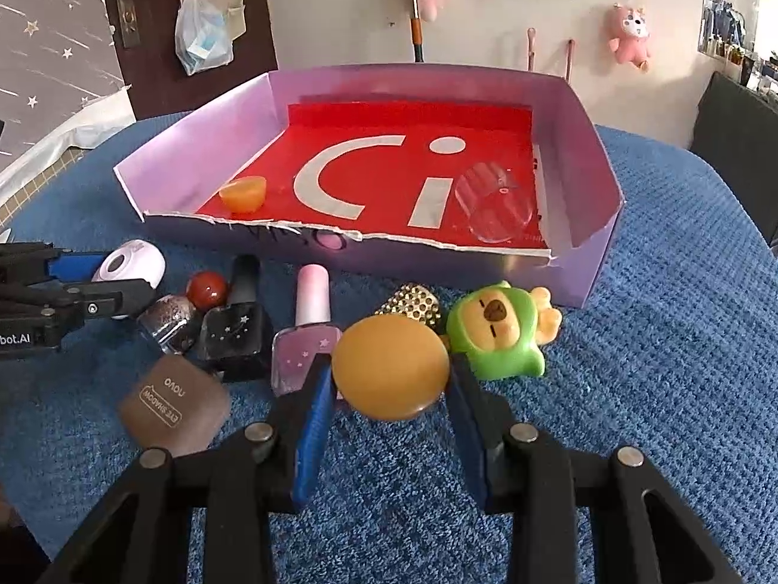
**Question:** Depth reading at the orange disc at [389, 361]?
**Answer:** 0.116 m.

**Question:** how far apart the orange disc at [389, 361] and the pink nail polish at [313, 335]
**Answer:** 0.052 m.

**Question:** how wide the orange disc at [389, 361] is?
**Answer:** 0.038 m.

**Question:** Any idea how far the green toy at [499, 326] is from the black bottle at [233, 345]?
**Answer:** 0.116 m.

**Question:** Give me the range from the camera to the black bottle at [233, 345].
**Answer:** 0.154 m.

**Question:** I'd like the distance from the camera to the pink nail polish at [313, 335].
**Answer:** 0.156 m.

